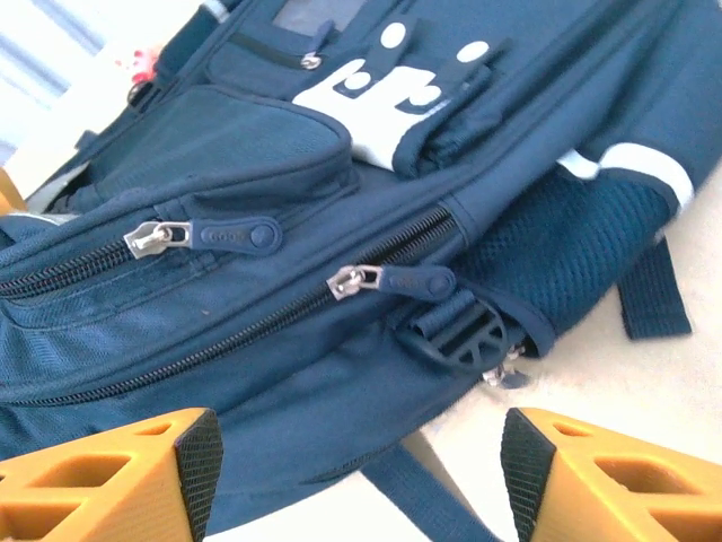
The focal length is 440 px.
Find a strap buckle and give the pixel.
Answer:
(457, 333)

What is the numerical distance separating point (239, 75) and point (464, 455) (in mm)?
297

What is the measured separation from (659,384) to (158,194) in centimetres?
22.7

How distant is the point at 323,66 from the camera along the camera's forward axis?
29.3 centimetres

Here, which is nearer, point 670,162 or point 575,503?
point 575,503

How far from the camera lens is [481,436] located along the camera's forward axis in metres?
0.225

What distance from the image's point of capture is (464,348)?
15.7 cm

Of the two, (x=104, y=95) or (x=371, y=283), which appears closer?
(x=371, y=283)

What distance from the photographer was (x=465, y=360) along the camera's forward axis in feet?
0.521

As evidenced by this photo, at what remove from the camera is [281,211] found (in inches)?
6.41

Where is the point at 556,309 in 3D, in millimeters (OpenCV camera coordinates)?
(73, 15, 166)

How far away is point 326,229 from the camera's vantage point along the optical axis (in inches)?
6.35

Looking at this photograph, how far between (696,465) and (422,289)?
98mm

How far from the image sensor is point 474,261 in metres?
0.187

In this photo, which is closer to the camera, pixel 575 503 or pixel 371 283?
pixel 575 503

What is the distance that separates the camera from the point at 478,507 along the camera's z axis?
0.214 meters

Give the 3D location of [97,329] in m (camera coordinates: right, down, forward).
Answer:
(-0.087, 0.019, 0.144)

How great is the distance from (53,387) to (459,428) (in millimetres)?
181
